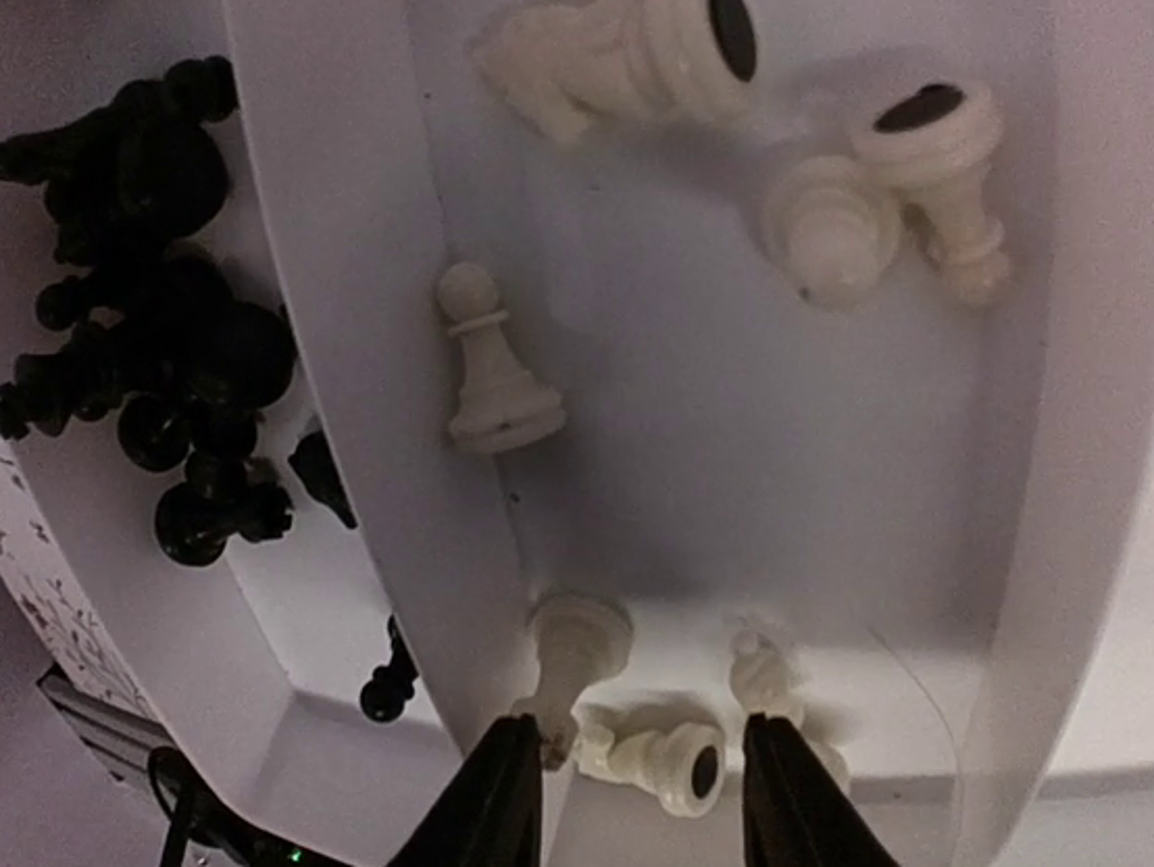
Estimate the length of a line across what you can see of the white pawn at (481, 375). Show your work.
Physical size ≈ 2.3 cm
Edges: (437, 298), (522, 444)
Size in pixels = √((522 − 437)² + (444 − 298)²) = 169 px
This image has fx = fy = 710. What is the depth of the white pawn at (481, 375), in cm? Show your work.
Distance = focal length × physical size / size in pixels = 710 × 2.3 / 169 = 9.7 cm
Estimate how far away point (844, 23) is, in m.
0.070
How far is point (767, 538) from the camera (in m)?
0.102
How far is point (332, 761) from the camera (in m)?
0.145
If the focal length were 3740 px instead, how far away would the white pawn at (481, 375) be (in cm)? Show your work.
Distance = focal length × physical size / size in pixels = 3740 × 2.3 / 169 = 50.9 cm
